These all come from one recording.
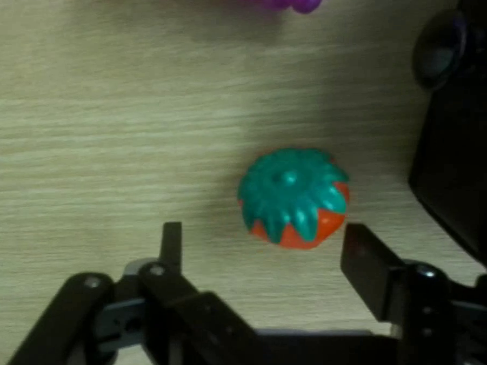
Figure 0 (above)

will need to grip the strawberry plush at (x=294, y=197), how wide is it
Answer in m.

0.047

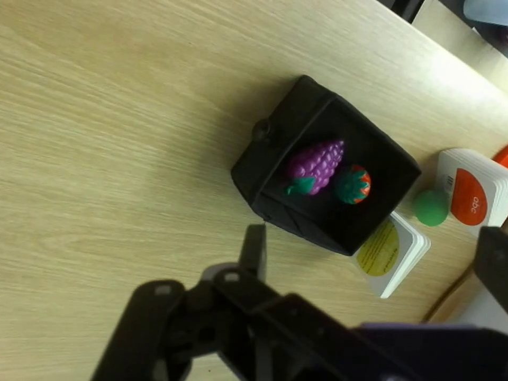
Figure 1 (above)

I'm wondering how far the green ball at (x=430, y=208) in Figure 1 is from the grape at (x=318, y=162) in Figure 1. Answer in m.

0.217

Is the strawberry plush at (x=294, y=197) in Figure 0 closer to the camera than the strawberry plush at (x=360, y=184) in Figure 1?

yes

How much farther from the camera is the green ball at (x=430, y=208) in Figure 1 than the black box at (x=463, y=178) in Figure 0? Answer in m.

0.416

